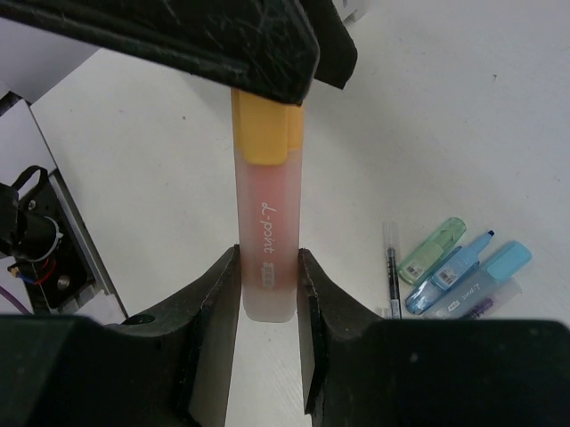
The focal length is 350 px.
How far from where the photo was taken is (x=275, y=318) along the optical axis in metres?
0.152

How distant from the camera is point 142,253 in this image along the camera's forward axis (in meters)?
0.460

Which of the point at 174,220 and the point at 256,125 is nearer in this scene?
the point at 256,125

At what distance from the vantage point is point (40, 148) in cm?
57.4

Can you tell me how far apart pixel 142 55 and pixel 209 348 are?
6.4 centimetres

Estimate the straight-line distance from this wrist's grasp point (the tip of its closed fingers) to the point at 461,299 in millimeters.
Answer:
264

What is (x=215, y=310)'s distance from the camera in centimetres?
8.7

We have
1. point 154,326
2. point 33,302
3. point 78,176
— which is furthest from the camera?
point 78,176

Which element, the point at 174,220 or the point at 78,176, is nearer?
the point at 174,220

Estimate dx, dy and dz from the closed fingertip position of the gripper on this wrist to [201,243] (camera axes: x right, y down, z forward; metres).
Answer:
(-0.100, 0.015, 0.293)

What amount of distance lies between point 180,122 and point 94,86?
0.202m

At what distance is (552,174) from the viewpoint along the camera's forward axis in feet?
1.176

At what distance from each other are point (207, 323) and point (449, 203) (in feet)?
1.181

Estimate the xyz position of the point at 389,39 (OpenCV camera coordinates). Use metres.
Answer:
(0.139, -0.239, 0.460)

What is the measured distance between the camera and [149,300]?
0.437 meters

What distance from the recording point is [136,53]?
0.069 m

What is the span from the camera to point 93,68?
60.2 centimetres

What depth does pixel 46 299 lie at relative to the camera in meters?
0.471

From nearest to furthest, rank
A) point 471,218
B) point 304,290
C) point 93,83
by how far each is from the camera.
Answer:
1. point 304,290
2. point 471,218
3. point 93,83

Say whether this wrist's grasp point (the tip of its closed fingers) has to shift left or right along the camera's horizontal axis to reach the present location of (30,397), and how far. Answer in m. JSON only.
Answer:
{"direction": "left", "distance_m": 0.016}

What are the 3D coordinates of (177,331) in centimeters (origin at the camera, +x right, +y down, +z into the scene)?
(-1.9, 2.0, 6.2)

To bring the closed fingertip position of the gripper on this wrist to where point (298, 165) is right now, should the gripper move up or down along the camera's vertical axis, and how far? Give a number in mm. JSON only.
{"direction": "up", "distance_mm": 35}

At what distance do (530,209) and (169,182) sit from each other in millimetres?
434

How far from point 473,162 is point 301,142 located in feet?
1.108

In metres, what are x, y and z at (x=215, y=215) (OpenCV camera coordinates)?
(-0.089, -0.004, 0.449)

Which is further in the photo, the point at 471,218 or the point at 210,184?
the point at 210,184
